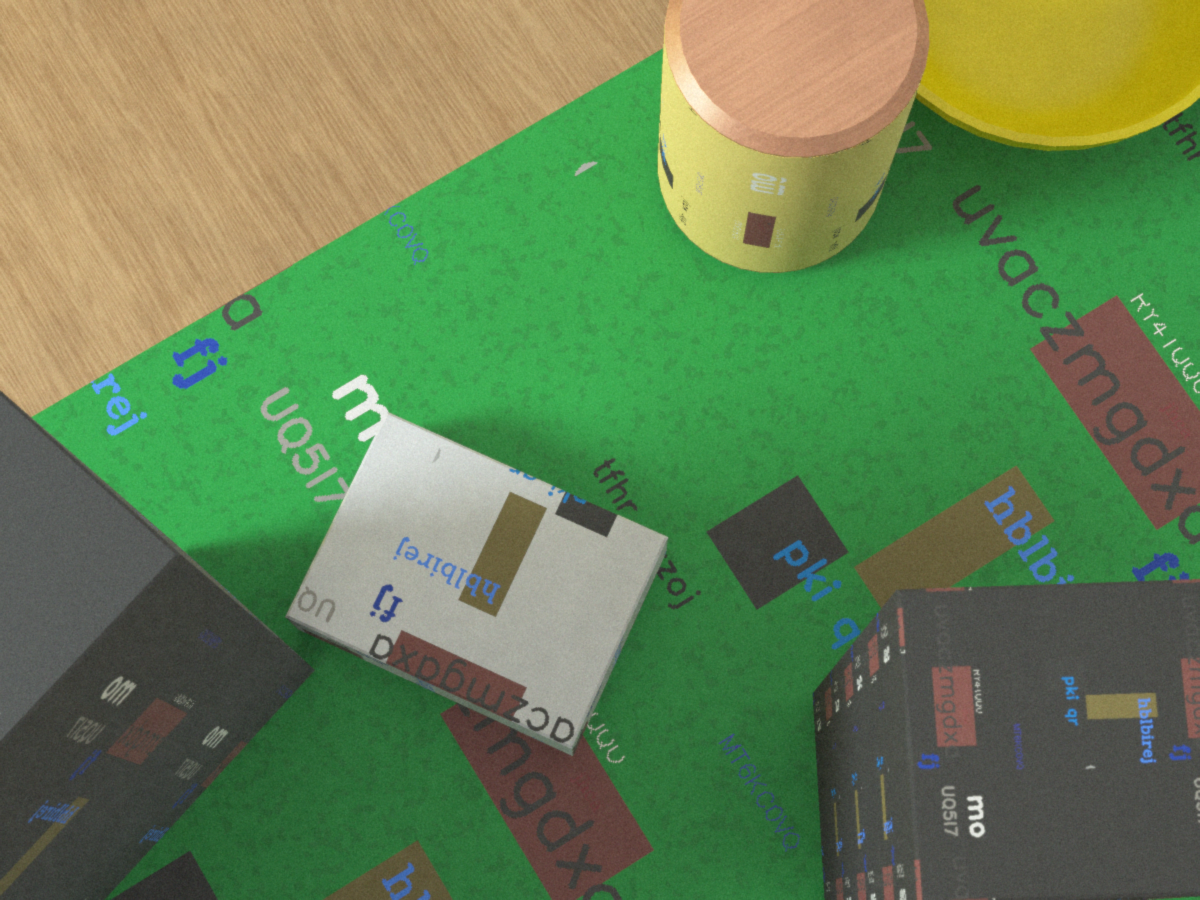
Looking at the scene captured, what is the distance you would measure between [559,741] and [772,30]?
8.46 inches

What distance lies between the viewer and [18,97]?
1.477 meters

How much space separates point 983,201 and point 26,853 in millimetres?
363

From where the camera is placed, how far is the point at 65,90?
4.849ft

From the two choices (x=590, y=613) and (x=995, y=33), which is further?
(x=995, y=33)

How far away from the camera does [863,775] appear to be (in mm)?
511

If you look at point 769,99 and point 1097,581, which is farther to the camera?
point 1097,581

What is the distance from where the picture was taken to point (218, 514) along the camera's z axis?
64.9 cm

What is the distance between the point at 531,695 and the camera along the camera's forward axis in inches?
23.91

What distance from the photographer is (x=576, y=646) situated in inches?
24.04

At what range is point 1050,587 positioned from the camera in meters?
0.440

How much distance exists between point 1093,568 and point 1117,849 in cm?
22.5

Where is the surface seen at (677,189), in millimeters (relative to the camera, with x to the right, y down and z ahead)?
(24, -81, 637)

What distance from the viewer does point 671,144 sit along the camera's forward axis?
0.613m

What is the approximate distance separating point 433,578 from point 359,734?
5.8cm

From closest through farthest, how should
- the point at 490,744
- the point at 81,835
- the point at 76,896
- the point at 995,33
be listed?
the point at 81,835
the point at 76,896
the point at 490,744
the point at 995,33

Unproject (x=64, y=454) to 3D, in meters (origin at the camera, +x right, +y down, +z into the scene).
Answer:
(-0.117, 0.001, 0.447)
